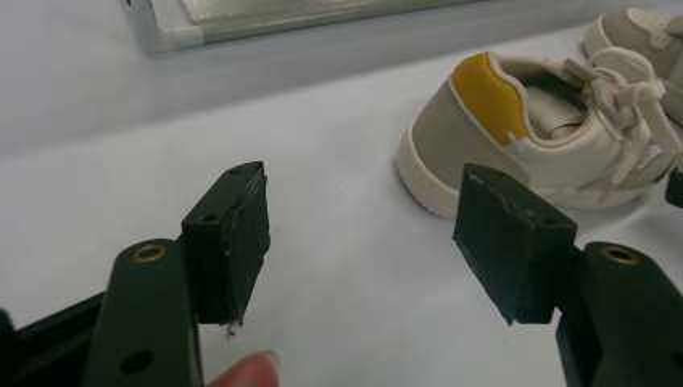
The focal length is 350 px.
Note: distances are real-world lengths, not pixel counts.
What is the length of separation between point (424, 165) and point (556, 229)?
0.329 feet

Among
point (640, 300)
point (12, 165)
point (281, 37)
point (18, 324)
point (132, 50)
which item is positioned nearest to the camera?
point (640, 300)

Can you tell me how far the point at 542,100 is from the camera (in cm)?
15.7

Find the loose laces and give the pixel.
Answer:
(624, 89)

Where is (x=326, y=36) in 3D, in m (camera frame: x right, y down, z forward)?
(-0.011, -0.112, 0.248)

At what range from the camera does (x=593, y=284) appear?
65 mm

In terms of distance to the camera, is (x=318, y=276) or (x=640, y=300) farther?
(x=318, y=276)

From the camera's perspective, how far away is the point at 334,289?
0.150m

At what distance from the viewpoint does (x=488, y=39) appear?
0.935ft

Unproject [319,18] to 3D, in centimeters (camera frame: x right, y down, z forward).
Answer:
(-1.6, -12.7, 25.2)

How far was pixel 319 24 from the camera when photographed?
0.832 ft

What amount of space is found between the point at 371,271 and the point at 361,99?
0.113 m

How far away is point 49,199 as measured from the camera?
5.89 inches

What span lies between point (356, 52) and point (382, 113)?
0.195 ft

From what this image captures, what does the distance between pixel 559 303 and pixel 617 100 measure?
0.386 feet

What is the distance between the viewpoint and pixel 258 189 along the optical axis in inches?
3.79

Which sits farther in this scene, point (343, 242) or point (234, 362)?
point (343, 242)

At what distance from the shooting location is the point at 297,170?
181mm
